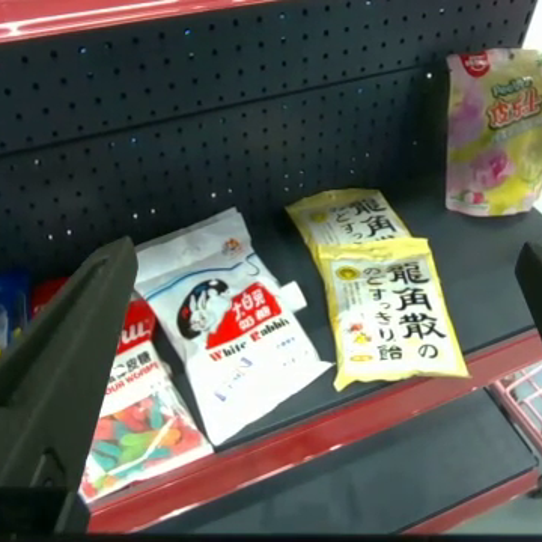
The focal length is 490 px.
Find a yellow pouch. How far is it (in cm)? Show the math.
Position in the image: (395, 337)
Opposite edges: (332, 319), (444, 305)
Size in the image = sqrt((444 - 332)^2 + (319 - 305)^2) = 113 px
Physical size ≈ 12.1 cm
Distance = focal length * physical size / size in the image = 490 * 12.1 / 113 = 52.5 cm
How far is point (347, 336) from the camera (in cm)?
49.9
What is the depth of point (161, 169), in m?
0.555
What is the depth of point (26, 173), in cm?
50.1
